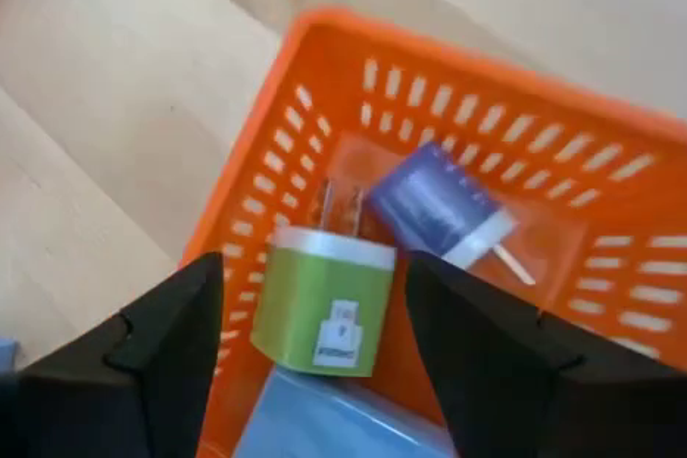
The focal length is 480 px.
How far from the camera would you say the green charger is (cm)? Roughly is fine. Return JSON. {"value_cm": 12}
fingers to the orange tray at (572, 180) how far
(Unit: cm) Roughly is fine. Return JSON. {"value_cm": 8}
